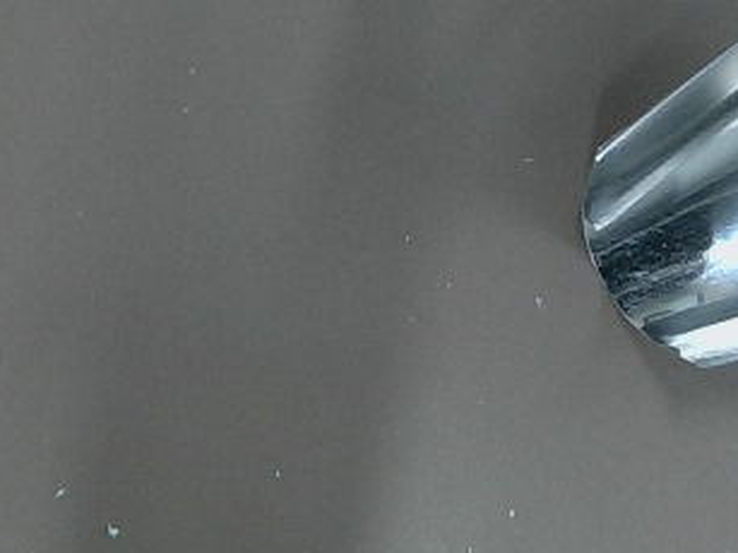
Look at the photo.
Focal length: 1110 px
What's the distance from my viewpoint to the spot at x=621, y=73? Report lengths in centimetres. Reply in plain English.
The spot at x=621, y=73 is at a depth of 32.7 centimetres.
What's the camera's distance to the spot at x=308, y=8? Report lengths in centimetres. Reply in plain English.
The spot at x=308, y=8 has a depth from the camera of 33.6 centimetres.
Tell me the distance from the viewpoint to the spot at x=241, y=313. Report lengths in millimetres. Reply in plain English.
The spot at x=241, y=313 is at a depth of 341 millimetres.
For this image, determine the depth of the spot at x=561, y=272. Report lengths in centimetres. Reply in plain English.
In camera coordinates, the spot at x=561, y=272 has a depth of 33.1 centimetres.
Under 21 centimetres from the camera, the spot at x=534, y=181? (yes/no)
No
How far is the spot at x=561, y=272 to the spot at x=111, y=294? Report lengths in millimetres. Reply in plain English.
The spot at x=111, y=294 lies at a distance from the spot at x=561, y=272 of about 135 millimetres.
